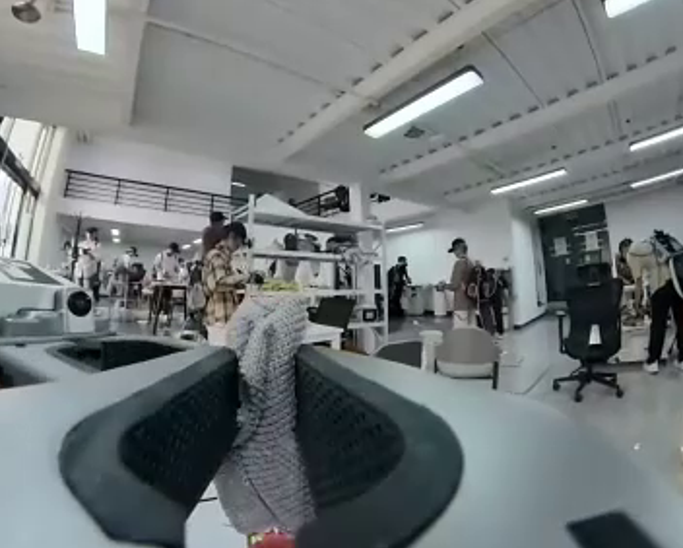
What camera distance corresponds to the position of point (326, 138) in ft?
11.550

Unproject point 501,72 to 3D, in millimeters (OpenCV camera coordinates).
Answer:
(1662, -1806, 2354)

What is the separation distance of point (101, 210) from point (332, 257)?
12.885 feet

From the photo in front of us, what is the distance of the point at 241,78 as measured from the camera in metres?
2.189

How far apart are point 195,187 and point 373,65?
3.639 meters

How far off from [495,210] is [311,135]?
368.1cm

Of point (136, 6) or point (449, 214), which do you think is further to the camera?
point (449, 214)

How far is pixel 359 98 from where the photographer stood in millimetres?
2446

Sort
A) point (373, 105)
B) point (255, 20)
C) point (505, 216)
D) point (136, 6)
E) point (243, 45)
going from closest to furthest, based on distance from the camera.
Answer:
point (136, 6) < point (255, 20) < point (243, 45) < point (373, 105) < point (505, 216)

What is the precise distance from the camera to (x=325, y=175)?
4.272 meters

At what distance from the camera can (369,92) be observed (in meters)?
2.339

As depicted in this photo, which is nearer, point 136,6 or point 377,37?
point 136,6

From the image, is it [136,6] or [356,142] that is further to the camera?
[356,142]

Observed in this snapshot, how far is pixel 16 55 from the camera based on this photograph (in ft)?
3.546

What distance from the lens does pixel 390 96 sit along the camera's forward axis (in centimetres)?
271.7

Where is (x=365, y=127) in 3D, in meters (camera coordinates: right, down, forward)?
(0.288, -1.419, 2.691)

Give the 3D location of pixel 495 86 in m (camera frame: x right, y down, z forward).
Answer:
(1.694, -1.798, 2.574)

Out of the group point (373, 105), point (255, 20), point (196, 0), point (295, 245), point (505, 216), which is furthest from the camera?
point (505, 216)

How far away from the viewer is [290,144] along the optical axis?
11.271 feet

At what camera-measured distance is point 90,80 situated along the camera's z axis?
1.724 meters

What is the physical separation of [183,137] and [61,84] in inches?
61.79

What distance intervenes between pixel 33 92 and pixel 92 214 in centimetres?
252.6

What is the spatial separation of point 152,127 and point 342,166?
2838 millimetres
